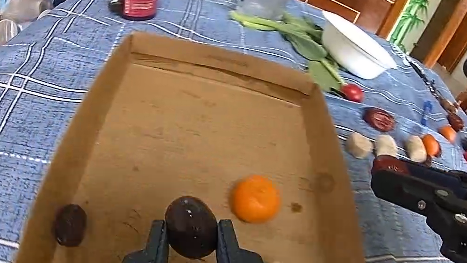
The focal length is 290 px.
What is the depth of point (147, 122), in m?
0.24
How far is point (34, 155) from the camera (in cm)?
20.1
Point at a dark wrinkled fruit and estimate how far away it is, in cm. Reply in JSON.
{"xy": [70, 225], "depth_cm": 16.1}
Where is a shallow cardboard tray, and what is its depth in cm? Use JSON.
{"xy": [203, 100], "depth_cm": 27.5}
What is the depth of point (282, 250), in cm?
19.2
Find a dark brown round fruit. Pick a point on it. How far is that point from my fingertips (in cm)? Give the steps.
Where the fingertips would meet: pixel (191, 227), depth ≈ 13.1 cm
Dark brown round fruit: pixel (191, 226), depth ≈ 11.2 cm
Forward = object depth - fingertip depth = 11.2 - 13.1 = -1.9 cm
Right of the fingertips ≈ 0.0 cm
Down from the fingertips ≈ -0.5 cm
Total distance = sqrt(forward^2 + right^2 + down^2) = sqrt((-1.9)^2 + 0.0^2 + (-0.5)^2) = 2.0 cm
